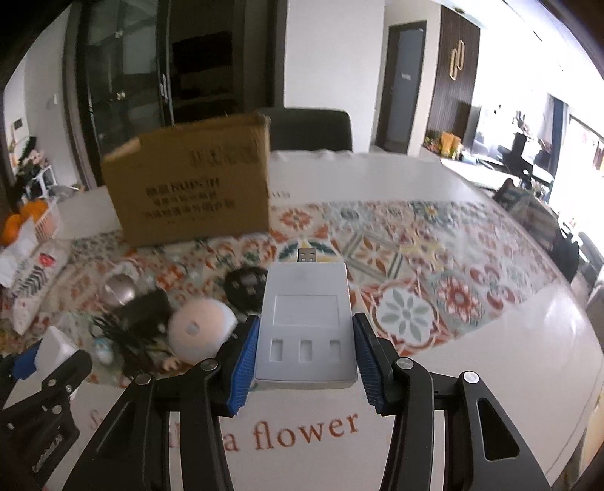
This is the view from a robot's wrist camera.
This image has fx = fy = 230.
- Does the white plug-in charger surpass 2.5 centimeters in width? (Y/N)
- Y
- Tell me how far into the scene the cardboard box sits, measured from the camera. Measure in cm. A rough figure will do. Tell me briefly.
- 24 centimeters.
